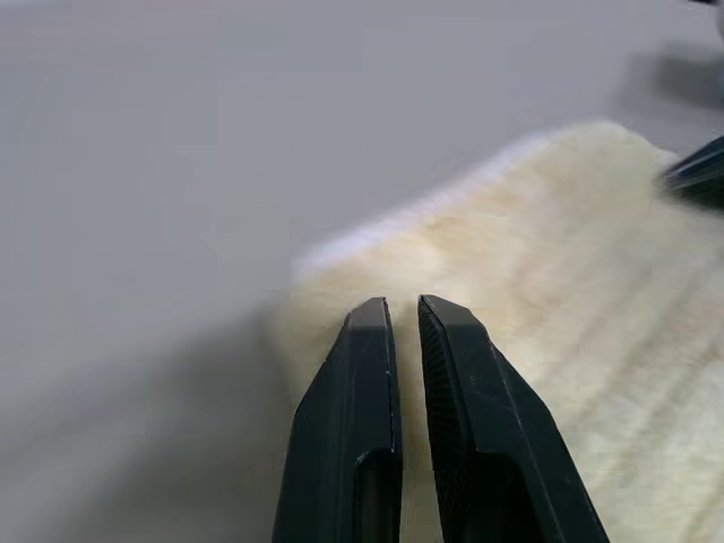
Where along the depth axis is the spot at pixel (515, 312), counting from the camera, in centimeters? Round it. The depth of the spot at pixel (515, 312) is 12 centimeters.
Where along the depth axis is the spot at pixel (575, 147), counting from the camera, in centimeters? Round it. The depth of the spot at pixel (575, 147) is 17 centimeters.
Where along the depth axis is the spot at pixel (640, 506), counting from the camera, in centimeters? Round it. The depth of the spot at pixel (640, 506) is 9 centimeters.
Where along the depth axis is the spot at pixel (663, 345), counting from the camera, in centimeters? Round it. The depth of the spot at pixel (663, 345) is 11 centimeters.
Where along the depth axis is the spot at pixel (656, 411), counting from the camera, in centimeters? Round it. The depth of the spot at pixel (656, 411) is 10 centimeters.
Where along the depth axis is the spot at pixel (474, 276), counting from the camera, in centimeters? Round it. The depth of the spot at pixel (474, 276) is 12 centimeters.
